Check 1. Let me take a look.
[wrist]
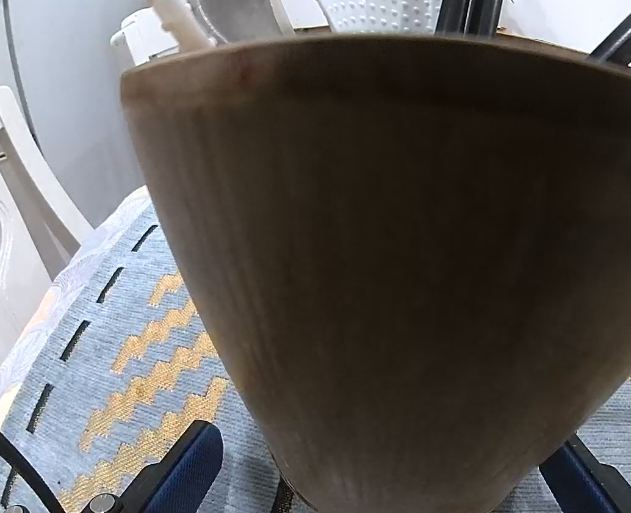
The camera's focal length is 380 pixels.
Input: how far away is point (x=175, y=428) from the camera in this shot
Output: 5.2 inches
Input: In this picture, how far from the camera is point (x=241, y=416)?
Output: 5.3 inches
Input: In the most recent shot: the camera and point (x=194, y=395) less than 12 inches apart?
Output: yes
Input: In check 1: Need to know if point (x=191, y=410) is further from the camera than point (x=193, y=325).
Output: no
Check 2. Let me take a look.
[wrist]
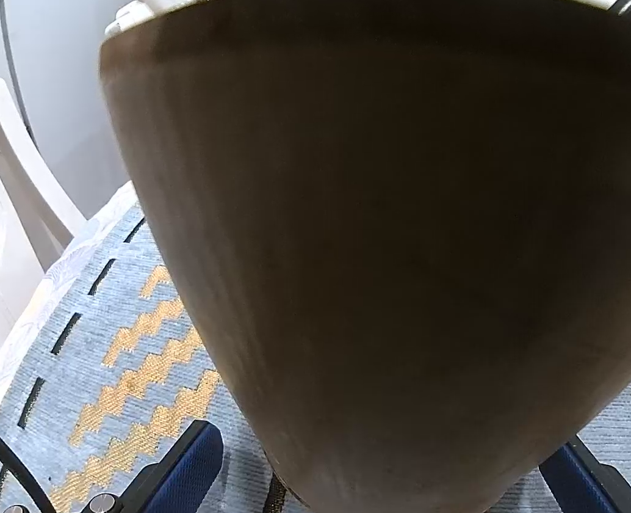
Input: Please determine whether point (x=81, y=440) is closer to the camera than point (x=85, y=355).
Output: yes
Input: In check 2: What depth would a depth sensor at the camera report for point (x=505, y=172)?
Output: 1.4 inches
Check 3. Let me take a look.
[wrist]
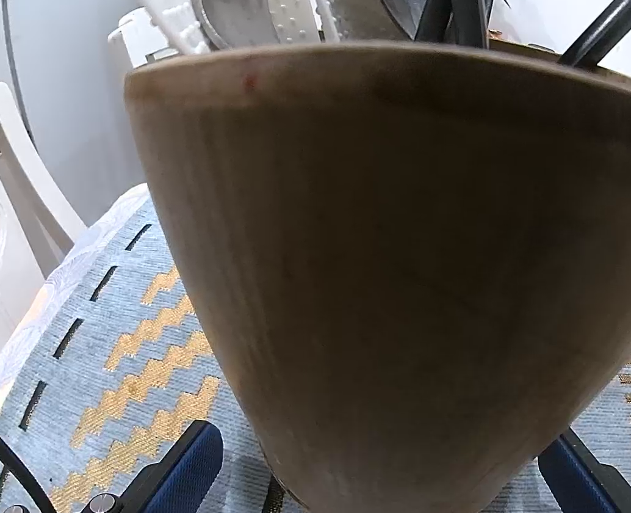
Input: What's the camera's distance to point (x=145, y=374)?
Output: 6.9 inches
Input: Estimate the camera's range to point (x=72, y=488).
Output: 4.9 inches
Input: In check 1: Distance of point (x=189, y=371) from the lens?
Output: 6.1 inches
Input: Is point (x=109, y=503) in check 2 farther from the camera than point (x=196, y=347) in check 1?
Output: no
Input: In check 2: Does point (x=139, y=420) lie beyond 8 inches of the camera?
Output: no
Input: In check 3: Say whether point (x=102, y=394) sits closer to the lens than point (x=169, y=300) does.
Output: yes
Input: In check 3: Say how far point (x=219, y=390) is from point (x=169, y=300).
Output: 3.1 inches
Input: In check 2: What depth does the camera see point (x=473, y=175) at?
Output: 1.4 inches
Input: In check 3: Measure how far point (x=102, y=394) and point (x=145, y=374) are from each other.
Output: 1.1 inches
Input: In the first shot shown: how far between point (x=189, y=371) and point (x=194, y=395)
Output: 0.5 inches
